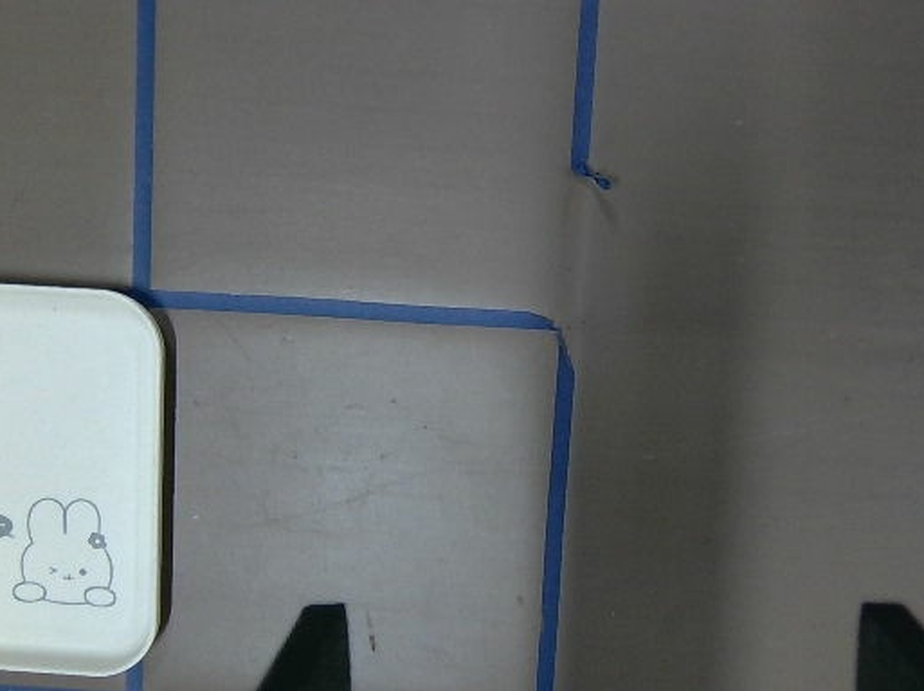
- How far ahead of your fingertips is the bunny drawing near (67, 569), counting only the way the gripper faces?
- 30.9cm
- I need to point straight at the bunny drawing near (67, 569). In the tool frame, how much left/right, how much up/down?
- left: 29.3cm, down: 12.3cm
